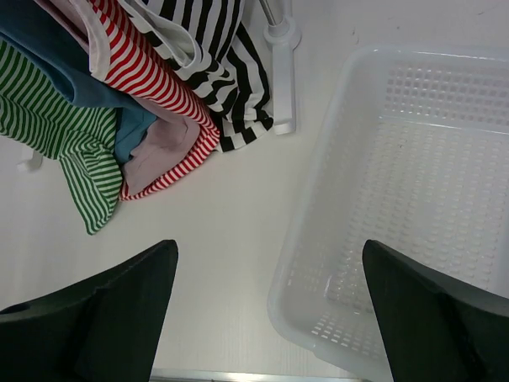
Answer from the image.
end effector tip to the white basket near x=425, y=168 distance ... 352mm
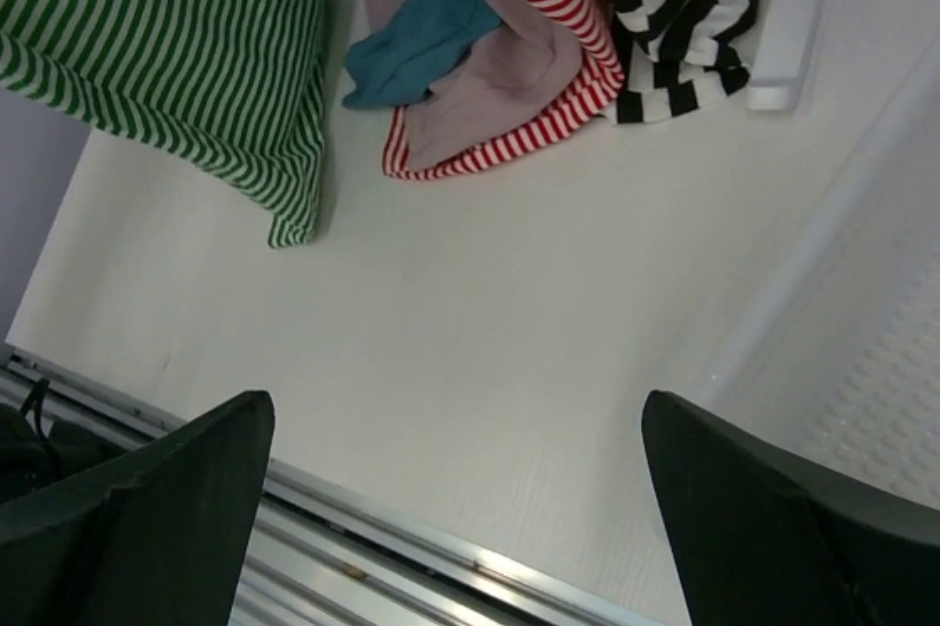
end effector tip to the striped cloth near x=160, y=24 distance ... 435mm
